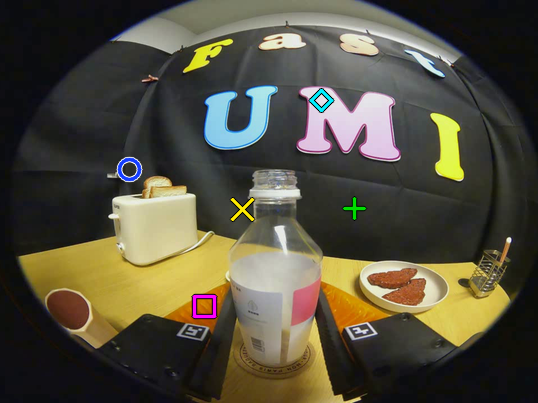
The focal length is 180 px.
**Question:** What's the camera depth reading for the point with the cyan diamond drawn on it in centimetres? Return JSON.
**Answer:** {"value_cm": 52.1}

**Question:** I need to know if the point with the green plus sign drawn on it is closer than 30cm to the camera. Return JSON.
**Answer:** {"value": false}

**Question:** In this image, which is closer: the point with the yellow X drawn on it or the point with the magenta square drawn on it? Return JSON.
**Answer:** {"value": "point with the magenta square drawn on it"}

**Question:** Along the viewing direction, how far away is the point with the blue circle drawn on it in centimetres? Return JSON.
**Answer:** {"value_cm": 84.4}

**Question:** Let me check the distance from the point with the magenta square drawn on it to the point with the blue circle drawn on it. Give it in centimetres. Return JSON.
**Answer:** {"value_cm": 113.0}

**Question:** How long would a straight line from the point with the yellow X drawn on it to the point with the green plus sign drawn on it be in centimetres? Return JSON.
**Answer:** {"value_cm": 37.6}

